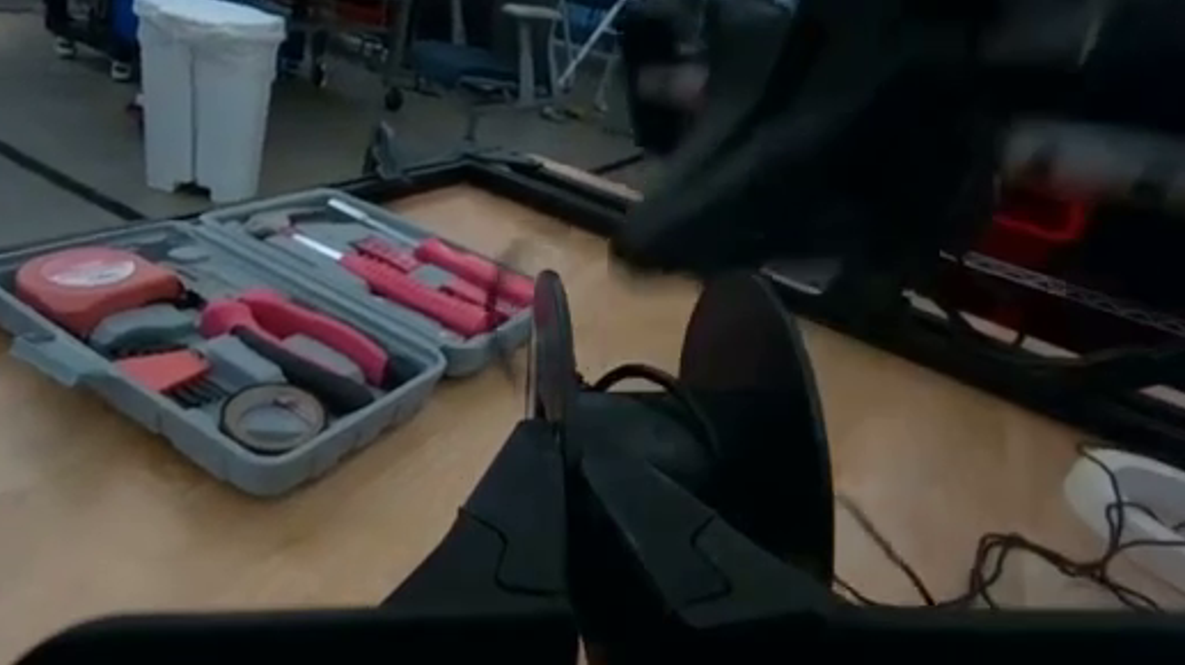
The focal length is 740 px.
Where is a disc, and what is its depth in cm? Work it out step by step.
Position in the image: (276, 416)
Opposite edges: (221, 419), (326, 419)
Apparent span = 326 - 221 = 105 px
Actual span: about 4.1 cm
Depth = focal length * actual span / apparent span = 740 * 4.1 / 105 = 28.9 cm
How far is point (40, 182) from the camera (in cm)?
235.4
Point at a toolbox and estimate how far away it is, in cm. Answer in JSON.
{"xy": [234, 340], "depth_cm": 34.2}
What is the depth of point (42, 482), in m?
0.269
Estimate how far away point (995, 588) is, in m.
0.339
